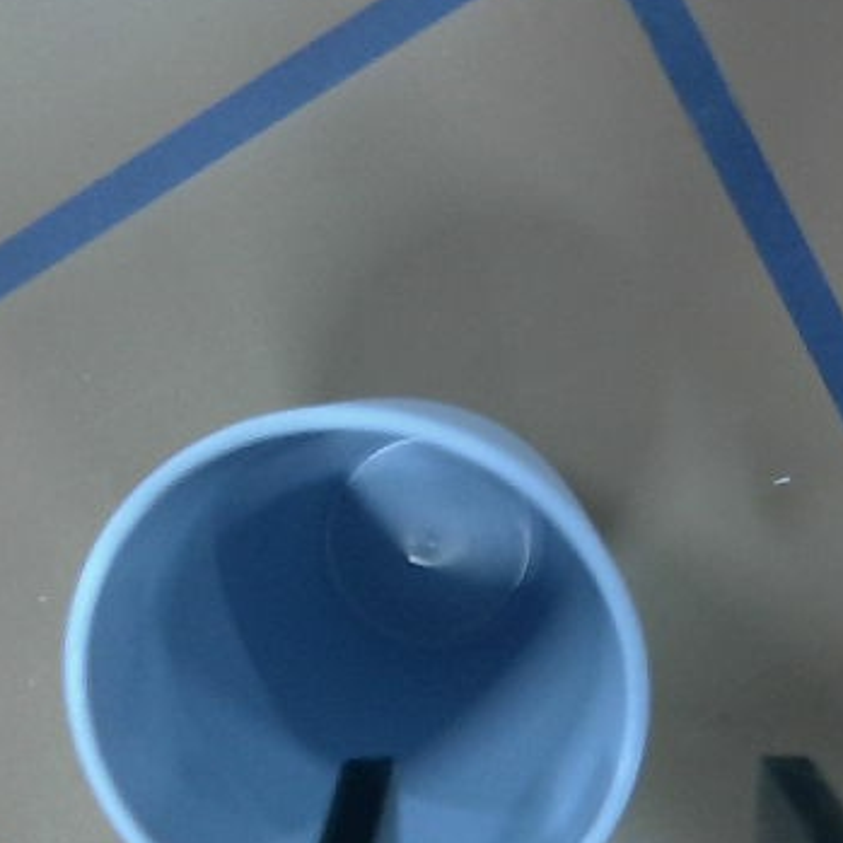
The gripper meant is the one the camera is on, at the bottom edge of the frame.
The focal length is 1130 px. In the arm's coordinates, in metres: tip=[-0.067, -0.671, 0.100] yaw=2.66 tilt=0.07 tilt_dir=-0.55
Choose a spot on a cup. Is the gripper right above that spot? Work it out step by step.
Cup: at (339, 580)
Going straight down, the gripper lands at: (581, 813)
Gap right in the picture ≈ -0.052 m
Gap up in the picture ≈ 0.013 m
Picture right, in the arm's axes = (cos(yaw), sin(yaw)) = (cos(2.66), sin(2.66)) = (-0.886, 0.463)
Picture up, in the arm's axes = (-sin(yaw), cos(yaw)) = (-0.463, -0.886)
Move = gap right × picture right + gap up × picture up = -0.052 × (-0.886, 0.463) + 0.013 × (-0.463, -0.886) = (0.040, -0.036) m
New position = tip + move = (-0.067, -0.671) + (0.040, -0.036) = (-0.027, -0.707) m
Length of the move = √(0.040² + (-0.036)²) = 0.054 m
Lined up (within 0.02 m)? 0.054 ≥ 0.02, so no
